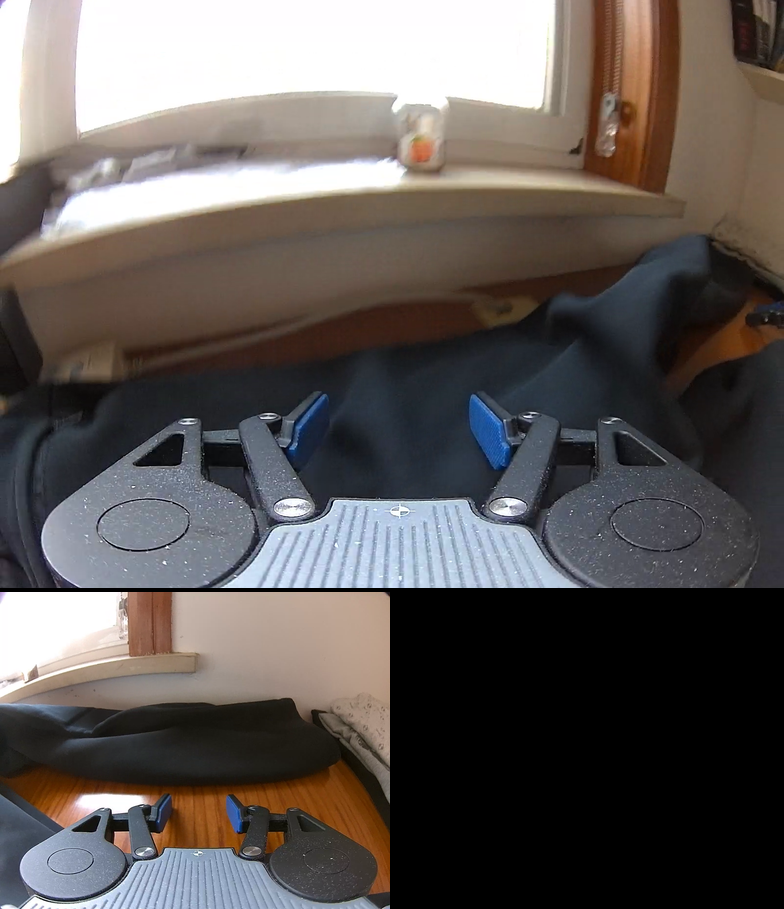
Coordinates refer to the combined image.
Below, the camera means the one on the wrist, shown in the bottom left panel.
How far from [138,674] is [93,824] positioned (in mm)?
328

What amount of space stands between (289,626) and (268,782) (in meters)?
0.312

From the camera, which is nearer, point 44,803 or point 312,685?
point 44,803

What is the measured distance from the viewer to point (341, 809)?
15.7cm

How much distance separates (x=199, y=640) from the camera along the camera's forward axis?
0.955ft

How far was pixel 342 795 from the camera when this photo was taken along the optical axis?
17.5cm

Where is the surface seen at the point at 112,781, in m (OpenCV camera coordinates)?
(-0.093, 0.030, 0.187)

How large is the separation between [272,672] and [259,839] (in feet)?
1.161

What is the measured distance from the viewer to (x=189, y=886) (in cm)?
4.0

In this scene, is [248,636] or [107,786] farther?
[248,636]

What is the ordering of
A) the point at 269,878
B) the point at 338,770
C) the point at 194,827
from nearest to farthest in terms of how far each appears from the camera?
the point at 269,878
the point at 194,827
the point at 338,770

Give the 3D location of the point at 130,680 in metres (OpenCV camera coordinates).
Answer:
(-0.135, -0.150, 0.336)

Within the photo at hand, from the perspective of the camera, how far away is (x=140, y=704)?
1.210 feet

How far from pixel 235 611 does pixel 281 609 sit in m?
0.096

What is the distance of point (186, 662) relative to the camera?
0.940 feet

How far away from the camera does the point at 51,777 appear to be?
0.187m

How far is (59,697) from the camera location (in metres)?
0.346
